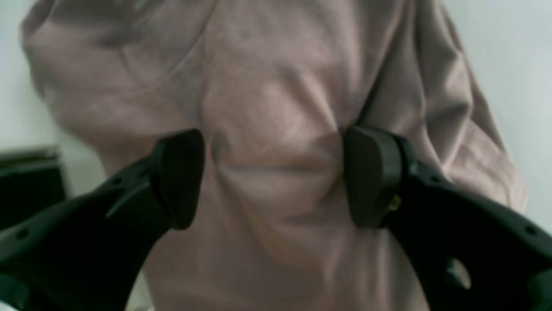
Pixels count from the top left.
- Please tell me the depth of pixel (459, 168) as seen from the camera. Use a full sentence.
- Measured from the camera, pixel (459, 168) is 103 mm away.
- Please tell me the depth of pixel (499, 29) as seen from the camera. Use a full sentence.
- Measured from the camera, pixel (499, 29) is 110 mm away.
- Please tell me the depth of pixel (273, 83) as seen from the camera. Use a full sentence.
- Measured from the camera, pixel (273, 83) is 103 mm away.
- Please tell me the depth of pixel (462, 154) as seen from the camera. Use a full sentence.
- Measured from the camera, pixel (462, 154) is 104 mm away.
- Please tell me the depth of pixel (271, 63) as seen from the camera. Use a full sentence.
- Measured from the camera, pixel (271, 63) is 102 mm away.
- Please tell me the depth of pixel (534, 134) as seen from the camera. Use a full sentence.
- Measured from the camera, pixel (534, 134) is 109 mm away.
